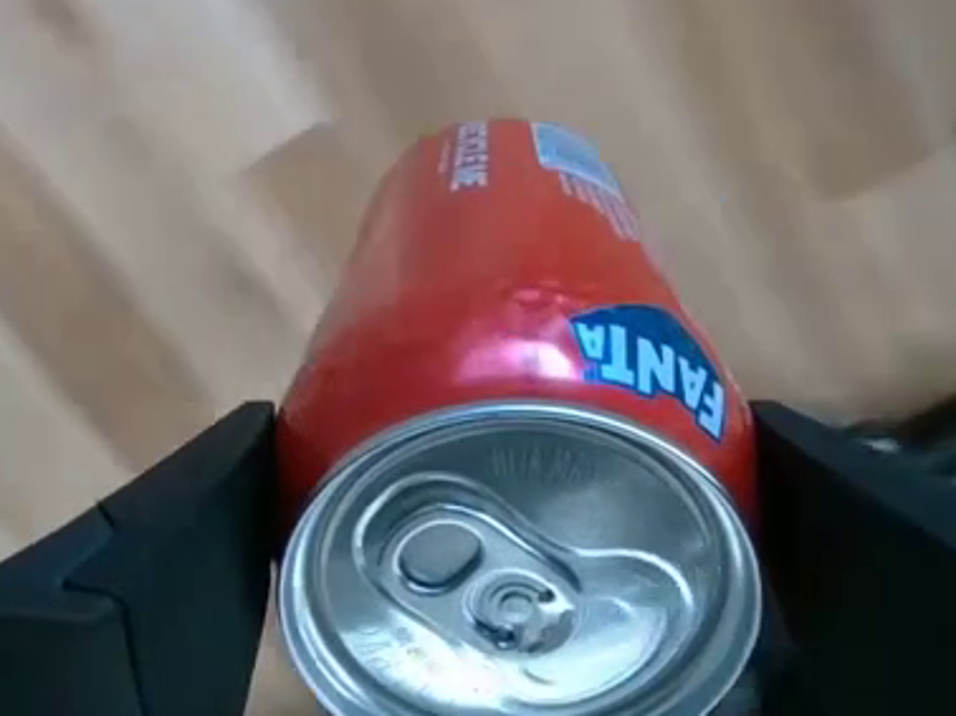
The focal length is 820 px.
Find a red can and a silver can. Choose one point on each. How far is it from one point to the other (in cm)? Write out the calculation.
Red can: pixel (529, 317), depth ≈ 8.8 cm
Silver can: pixel (519, 570), depth ≈ 8.9 cm
Difference in the image plane ≈ 2.7 cm
Depth difference = 8.9 − 8.8 = 0.1 cm
Straight-line distance = √(difference in the image plane² + depth difference²) = √(2.7² + 0.1²) = 2.7 cm
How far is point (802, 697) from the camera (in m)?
0.236
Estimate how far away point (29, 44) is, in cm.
25.0
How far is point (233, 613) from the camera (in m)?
0.081
